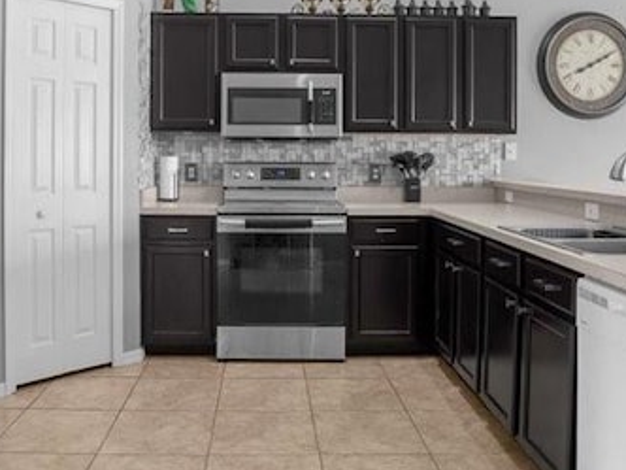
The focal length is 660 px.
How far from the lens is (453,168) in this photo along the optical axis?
499 centimetres

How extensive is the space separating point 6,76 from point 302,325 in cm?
224

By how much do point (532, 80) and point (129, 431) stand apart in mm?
3819

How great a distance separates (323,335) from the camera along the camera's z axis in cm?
423

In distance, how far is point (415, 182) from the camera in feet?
15.9

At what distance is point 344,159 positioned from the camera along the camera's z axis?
4.89 metres

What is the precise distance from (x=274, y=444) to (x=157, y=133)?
8.20ft

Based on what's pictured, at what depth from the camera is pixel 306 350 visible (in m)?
4.23

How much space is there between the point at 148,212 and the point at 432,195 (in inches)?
82.6

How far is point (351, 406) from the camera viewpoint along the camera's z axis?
3.53 m

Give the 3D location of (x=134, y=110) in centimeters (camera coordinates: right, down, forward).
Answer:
(-109, -77, 397)

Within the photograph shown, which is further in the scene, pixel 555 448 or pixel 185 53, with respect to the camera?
pixel 185 53

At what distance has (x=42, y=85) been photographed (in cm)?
349

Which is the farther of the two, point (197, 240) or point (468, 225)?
point (197, 240)

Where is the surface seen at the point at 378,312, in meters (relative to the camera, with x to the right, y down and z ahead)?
(0.41, 0.48, 4.33)

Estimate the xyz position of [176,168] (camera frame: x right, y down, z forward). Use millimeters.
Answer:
(-952, -464, 4547)

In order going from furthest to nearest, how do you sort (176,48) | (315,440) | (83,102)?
(176,48) > (83,102) > (315,440)

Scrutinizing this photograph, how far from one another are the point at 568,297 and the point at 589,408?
0.38 meters

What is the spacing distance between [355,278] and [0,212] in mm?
2138

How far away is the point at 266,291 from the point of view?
418 centimetres

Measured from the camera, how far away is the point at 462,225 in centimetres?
365

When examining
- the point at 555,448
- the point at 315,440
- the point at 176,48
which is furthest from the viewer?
the point at 176,48

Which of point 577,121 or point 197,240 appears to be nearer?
point 197,240
